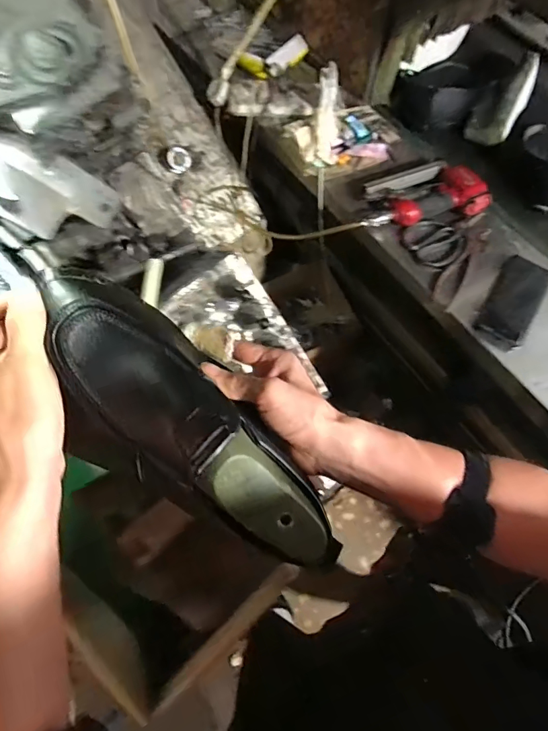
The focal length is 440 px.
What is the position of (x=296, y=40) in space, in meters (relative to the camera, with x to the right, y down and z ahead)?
(0.050, -0.724, 0.958)

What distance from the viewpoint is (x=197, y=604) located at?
0.430m

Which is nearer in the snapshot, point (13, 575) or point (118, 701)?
point (13, 575)

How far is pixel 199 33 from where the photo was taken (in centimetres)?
106.0

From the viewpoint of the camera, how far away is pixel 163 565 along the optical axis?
0.417 meters

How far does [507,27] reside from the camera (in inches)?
39.26

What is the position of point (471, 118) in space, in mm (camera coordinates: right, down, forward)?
(431, -539, 944)

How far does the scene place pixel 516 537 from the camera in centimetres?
36.7

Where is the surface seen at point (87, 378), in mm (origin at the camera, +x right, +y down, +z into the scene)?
(-136, 9, 324)

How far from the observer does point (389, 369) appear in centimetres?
153.4

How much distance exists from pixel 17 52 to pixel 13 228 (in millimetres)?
171

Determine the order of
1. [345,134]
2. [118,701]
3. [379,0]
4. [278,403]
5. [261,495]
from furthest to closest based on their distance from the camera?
[345,134]
[379,0]
[118,701]
[278,403]
[261,495]

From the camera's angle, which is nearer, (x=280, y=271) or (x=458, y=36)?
(x=458, y=36)

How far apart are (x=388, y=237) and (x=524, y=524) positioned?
2.026 feet

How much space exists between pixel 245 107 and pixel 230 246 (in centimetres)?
29.9

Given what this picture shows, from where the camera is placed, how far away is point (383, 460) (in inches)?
15.05

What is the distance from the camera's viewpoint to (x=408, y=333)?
1.452 metres

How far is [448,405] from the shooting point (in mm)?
1454

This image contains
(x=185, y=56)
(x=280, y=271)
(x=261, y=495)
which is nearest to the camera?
(x=261, y=495)

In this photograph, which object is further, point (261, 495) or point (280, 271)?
point (280, 271)

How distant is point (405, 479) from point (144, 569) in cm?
24.6

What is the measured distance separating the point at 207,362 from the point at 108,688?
0.490 m

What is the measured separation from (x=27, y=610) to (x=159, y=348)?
179 mm
